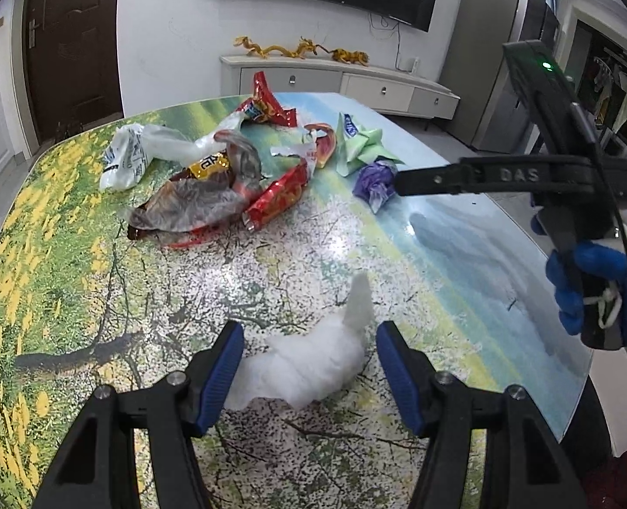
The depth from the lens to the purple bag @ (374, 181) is 21.2 cm.
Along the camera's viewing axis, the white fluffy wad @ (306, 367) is 10.8 cm out.
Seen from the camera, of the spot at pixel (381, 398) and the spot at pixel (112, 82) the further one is the spot at pixel (112, 82).
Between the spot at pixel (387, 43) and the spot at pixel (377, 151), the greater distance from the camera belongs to the spot at pixel (387, 43).
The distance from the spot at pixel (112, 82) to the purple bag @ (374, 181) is 218.0 cm.
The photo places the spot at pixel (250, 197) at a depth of 16.7 cm.
